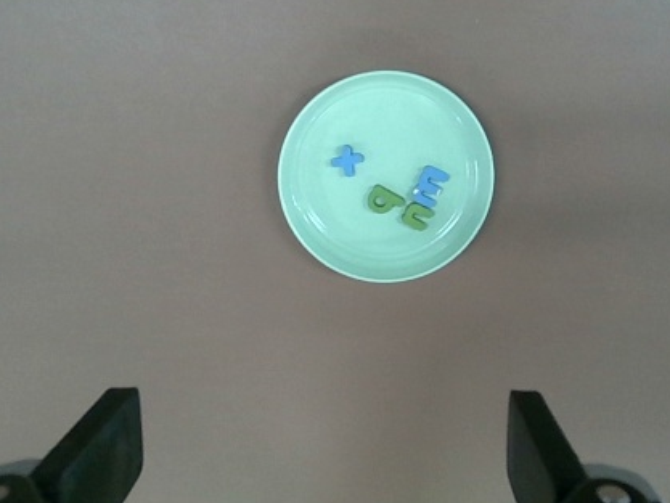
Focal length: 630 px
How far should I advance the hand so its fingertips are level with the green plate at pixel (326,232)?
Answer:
approximately 44.3 cm
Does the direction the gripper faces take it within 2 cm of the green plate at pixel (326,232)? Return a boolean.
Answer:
false
